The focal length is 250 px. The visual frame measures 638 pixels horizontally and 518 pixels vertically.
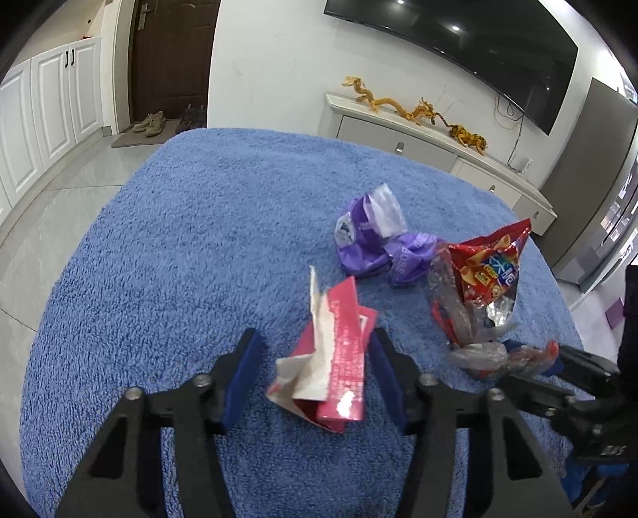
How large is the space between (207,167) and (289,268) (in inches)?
6.02

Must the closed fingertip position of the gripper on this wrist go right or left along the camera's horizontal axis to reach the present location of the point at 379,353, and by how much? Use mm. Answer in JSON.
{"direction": "right", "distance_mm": 28}

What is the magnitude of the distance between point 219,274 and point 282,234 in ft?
0.19

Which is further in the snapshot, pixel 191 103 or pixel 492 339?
pixel 191 103

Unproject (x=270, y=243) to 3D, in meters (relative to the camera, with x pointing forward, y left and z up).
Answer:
(0.171, 0.032, 0.017)

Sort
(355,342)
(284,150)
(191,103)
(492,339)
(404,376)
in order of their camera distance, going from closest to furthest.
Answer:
(404,376), (355,342), (492,339), (284,150), (191,103)

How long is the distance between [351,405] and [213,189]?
200mm

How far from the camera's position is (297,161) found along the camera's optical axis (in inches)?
10.07

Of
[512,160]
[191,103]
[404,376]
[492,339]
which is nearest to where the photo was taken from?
[404,376]

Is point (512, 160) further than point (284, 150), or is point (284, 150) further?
point (512, 160)

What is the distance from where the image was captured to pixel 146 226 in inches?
6.24

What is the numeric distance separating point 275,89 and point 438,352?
49.40 inches

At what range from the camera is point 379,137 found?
0.88 m

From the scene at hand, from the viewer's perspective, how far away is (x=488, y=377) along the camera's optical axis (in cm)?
12.6

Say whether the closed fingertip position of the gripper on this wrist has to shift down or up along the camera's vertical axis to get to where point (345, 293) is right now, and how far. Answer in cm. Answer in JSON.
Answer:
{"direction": "up", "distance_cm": 2.2}

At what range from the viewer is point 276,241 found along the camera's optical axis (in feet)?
0.57

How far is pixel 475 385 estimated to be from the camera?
128 millimetres

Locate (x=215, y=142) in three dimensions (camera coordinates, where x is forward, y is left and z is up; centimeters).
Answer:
(25.9, 12.5, 15.7)

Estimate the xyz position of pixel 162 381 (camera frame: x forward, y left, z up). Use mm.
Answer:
(97, 78, -58)

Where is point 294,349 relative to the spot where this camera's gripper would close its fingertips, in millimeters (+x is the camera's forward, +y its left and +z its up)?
(-8, 11, -8)

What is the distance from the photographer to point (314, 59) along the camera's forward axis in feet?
2.72

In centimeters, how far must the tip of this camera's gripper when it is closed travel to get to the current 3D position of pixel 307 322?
1.0

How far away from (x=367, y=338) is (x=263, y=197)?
0.15m

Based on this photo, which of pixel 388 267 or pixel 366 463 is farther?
pixel 388 267

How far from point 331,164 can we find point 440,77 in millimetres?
1207

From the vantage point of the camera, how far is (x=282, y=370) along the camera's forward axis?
93 millimetres

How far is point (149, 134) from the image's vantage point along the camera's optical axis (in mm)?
1216
